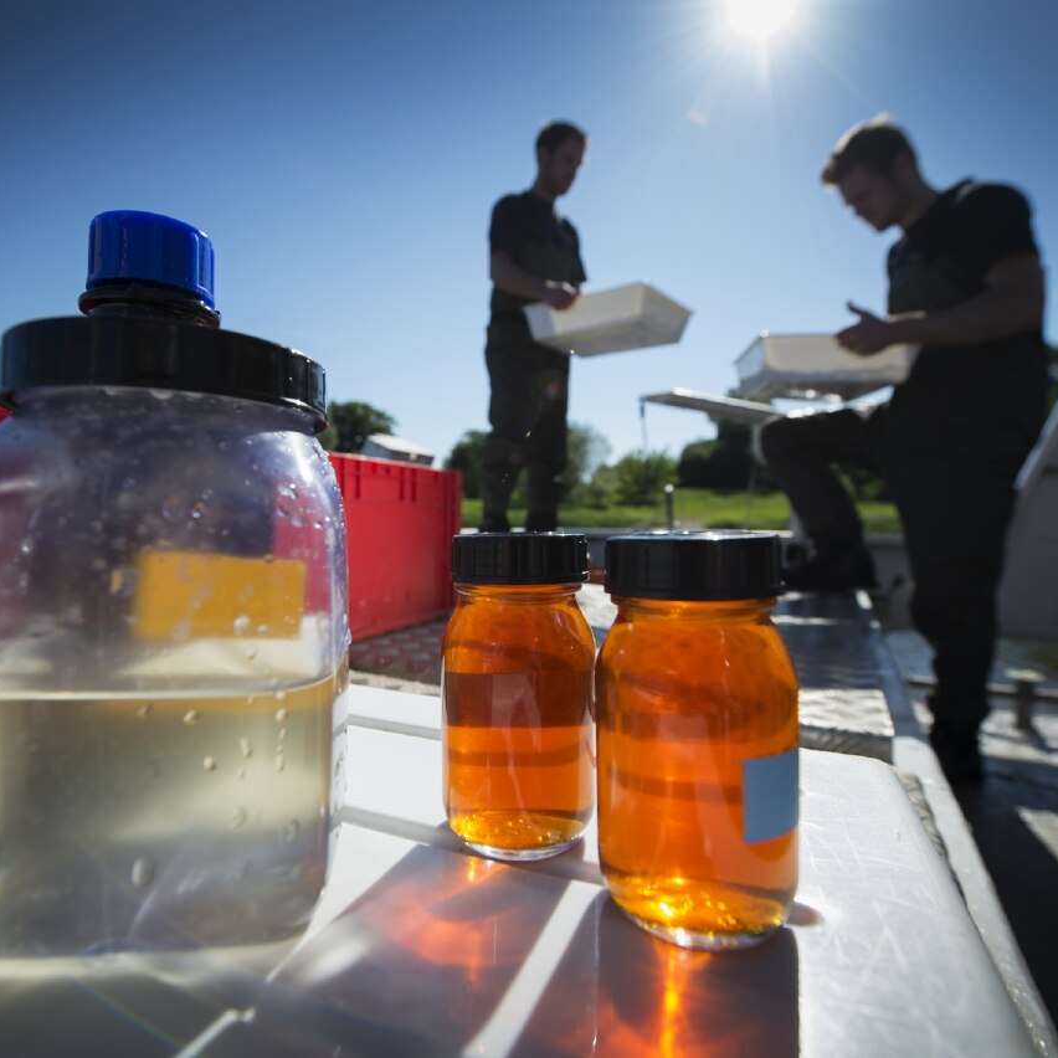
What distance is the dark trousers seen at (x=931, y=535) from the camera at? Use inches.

I'd estimate 80.5in.

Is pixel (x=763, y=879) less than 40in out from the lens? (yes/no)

Yes

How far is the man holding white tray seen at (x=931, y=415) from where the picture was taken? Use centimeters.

Estimated at 206.4cm.

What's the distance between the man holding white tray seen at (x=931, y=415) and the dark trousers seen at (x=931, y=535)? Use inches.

Looks like 12.3in.

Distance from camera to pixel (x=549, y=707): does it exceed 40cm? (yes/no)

Yes

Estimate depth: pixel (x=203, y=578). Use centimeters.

Around 67.3cm.

